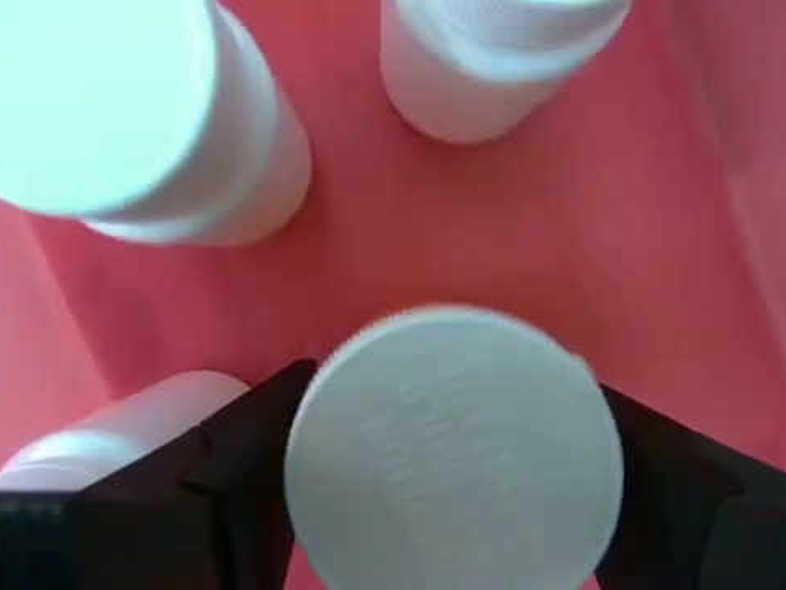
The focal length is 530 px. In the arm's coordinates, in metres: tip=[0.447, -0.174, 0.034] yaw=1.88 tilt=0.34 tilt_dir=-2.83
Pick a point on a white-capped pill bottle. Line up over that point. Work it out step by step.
White-capped pill bottle: pixel (452, 451)
Going straight down, the gripper lands at: (439, 393)
Gap right in the image ~ -0.001 m
Gap up in the image ~ -0.001 m
Image right, in the arm's axes = (cos(yaw), sin(yaw)) = (cos(1.88), sin(1.88)) = (-0.304, 0.953)
Image up, in the arm's axes = (-sin(yaw), cos(yaw)) = (-0.953, -0.304)
Move = gap right * image right + gap up * image up = -0.001 * (-0.304, 0.953) + (-0.001) * (-0.953, -0.304) = (0.001, -0.001) m
New position = tip + move = (0.447, -0.174) + (0.001, -0.001) = (0.448, -0.175) m
Distance to move = sqrt(0.001**2 + (-0.001)**2) = 0.001 m
Lined up to begin with (within 0.02 m)? 0.001 < 0.02, so yes
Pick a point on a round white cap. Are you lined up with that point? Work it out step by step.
Round white cap: pixel (356, 377)
Going straight down, the gripper lands at: (439, 393)
Gap right in the image ~ -0.014 m
Gap up in the image ~ 0.010 m
Image right, in the arm's axes = (cos(yaw), sin(yaw)) = (cos(1.88), sin(1.88)) = (-0.304, 0.953)
Image up, in the arm's axes = (-sin(yaw), cos(yaw)) = (-0.953, -0.304)
Move = gap right * image right + gap up * image up = -0.014 * (-0.304, 0.953) + 0.010 * (-0.953, -0.304) = (-0.005, -0.016) m
New position = tip + move = (0.447, -0.174) + (-0.005, -0.016) = (0.442, -0.190) m
Distance to move = sqrt((-0.005)**2 + (-0.016)**2) = 0.017 m
Lined up (within 0.02 m)? 0.017 < 0.02, so yes
